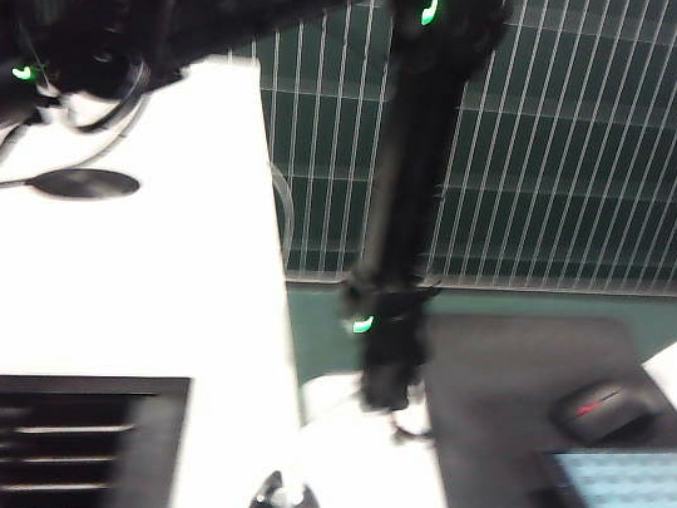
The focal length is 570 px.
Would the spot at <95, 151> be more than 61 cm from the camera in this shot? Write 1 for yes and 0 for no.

1

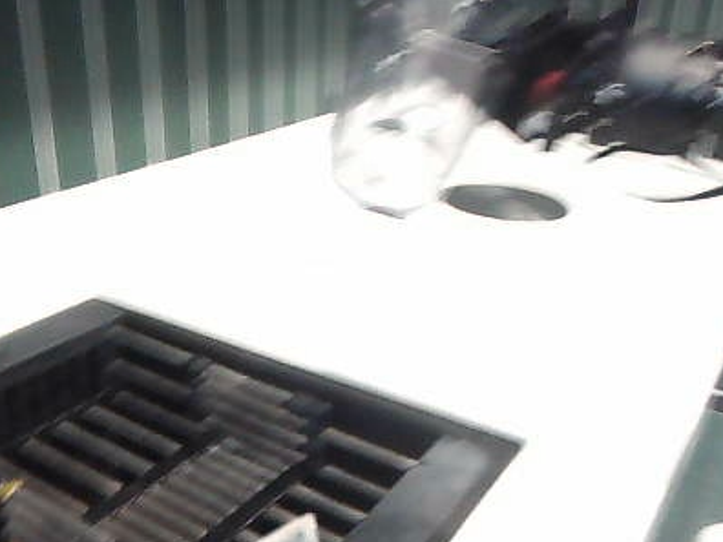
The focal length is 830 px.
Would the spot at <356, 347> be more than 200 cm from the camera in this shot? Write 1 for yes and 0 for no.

0

